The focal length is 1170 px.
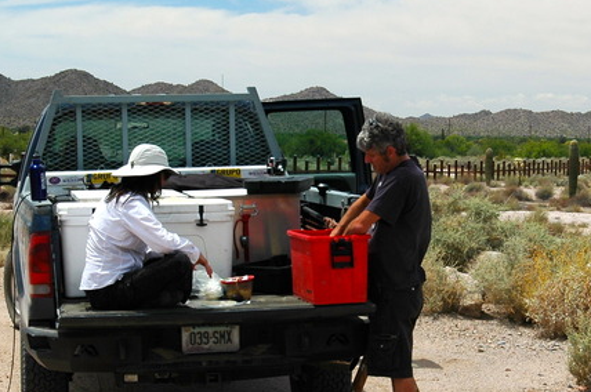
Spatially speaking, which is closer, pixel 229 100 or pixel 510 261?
pixel 229 100

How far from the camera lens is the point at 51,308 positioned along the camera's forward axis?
6.80m

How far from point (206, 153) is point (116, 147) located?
0.70 metres

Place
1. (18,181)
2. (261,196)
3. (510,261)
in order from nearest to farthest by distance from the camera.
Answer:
1. (261,196)
2. (18,181)
3. (510,261)

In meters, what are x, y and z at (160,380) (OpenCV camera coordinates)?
(-0.80, 1.10, 6.97)

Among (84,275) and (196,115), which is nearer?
(84,275)

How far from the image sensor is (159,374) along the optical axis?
6.80 m

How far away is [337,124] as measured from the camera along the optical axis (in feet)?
34.0

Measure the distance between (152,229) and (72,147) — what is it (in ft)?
8.16

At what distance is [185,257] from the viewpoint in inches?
263

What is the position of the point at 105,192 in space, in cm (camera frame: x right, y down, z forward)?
(-120, -2, 749)

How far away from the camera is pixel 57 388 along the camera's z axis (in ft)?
24.7

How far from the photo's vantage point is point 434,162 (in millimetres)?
65248

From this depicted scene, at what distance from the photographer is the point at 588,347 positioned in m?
8.67

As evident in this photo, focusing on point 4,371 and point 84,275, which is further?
point 4,371

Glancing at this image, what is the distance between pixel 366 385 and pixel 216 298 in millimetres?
2751

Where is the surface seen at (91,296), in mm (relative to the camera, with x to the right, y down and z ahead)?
(-1157, 571, 6714)

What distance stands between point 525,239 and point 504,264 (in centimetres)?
215

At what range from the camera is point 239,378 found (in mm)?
7051

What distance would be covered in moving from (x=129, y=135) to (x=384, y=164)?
115 inches

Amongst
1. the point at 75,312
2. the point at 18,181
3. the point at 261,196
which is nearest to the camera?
the point at 75,312

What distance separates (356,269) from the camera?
22.2 ft

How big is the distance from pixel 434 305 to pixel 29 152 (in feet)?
18.0
